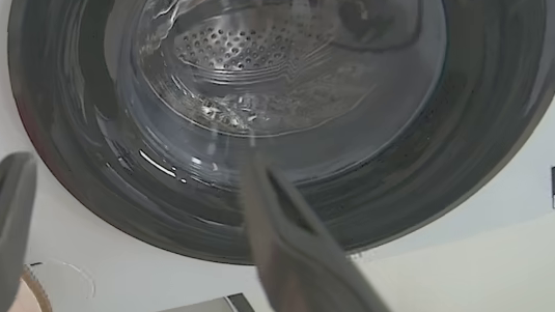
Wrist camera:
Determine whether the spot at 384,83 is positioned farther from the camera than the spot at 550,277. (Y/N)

N

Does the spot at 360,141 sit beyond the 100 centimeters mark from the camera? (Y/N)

N

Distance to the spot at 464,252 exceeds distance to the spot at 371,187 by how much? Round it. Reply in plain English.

Around 74 centimeters, I think.

